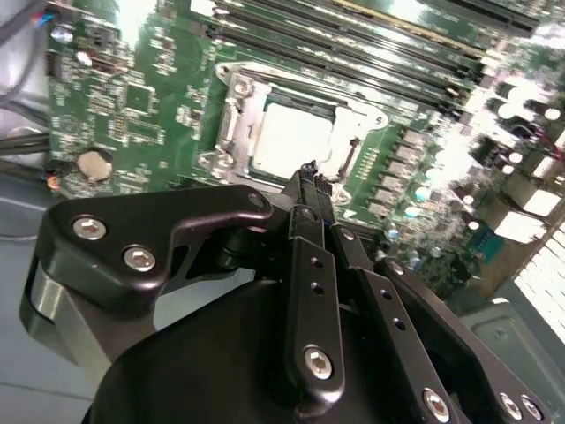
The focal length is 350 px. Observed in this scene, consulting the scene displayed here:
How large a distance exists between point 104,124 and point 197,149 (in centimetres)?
5.8

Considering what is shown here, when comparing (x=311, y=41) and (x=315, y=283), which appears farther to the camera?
(x=311, y=41)

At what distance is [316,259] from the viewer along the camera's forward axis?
3.75 inches

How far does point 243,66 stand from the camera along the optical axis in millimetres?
192

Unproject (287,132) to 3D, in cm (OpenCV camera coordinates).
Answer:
(0.3, -4.5, 20.5)

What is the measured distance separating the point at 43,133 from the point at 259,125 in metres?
0.146

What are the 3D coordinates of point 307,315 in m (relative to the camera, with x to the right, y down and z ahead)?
(0.005, 0.022, 0.073)

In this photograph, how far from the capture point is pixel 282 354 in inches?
2.51

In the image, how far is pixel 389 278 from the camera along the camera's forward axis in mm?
113

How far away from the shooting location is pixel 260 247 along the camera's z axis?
111 millimetres

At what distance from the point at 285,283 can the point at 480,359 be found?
54mm

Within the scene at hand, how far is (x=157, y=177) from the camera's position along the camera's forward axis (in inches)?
9.03

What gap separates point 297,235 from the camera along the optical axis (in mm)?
106

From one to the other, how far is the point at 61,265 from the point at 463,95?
0.200 m

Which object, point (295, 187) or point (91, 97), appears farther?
point (91, 97)

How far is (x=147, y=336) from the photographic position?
0.067m

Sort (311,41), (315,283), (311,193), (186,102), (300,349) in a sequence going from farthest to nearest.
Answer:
(186,102) → (311,41) → (311,193) → (315,283) → (300,349)

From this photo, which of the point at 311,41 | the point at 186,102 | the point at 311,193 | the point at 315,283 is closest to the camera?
the point at 315,283

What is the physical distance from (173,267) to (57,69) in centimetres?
16.7

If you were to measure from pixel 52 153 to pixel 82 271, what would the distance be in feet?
0.648

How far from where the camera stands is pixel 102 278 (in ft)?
0.211

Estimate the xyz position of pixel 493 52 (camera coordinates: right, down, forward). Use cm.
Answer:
(11.5, -8.6, 18.7)

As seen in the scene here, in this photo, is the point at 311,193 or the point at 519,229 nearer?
the point at 311,193
